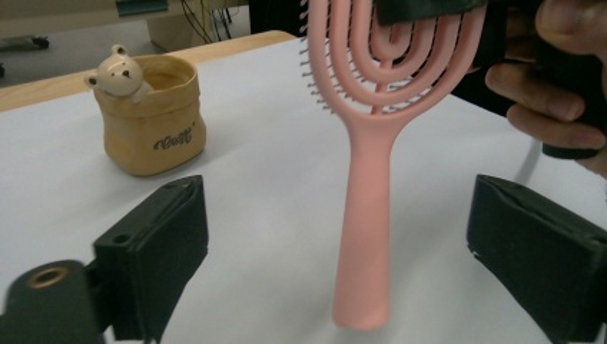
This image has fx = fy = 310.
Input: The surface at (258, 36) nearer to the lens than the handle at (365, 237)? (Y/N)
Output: N
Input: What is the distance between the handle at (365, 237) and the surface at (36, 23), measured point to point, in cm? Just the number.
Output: 147.6
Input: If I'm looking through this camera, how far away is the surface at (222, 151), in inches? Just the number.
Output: 12.1
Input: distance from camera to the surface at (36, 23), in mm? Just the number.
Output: 1099
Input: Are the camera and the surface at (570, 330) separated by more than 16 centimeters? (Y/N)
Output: N
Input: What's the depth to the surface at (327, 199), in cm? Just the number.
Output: 27.5
